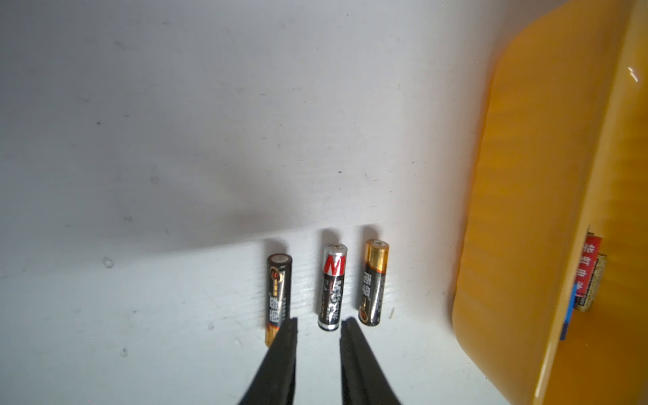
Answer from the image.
Query: Would you need to slide right to line up with the yellow box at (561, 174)? Write 1 for yes and 0 for no.
Result: 1
Query: lateral offset of the black-and-gold battery at (280, 262) from the end effector's fingertips.
Result: Left by 0.9 in.
Query: How far ahead along the tool axis is the black-and-gold battery at (280, 262) from the TCP?
Result: 1.2 in.
Query: gripper cam: up or down to line up with the yellow box?
Result: Up.
Query: Is the gripper going to be short of the yellow box even after moving 3 in in the direction it points? Write 1 for yes and 0 for no.
Result: 0
Query: Is the black-and-gold battery at (280, 262) higher or lower than the gripper's aim point in the wrist camera, and by what distance?
Result: Up by 0.2 in.
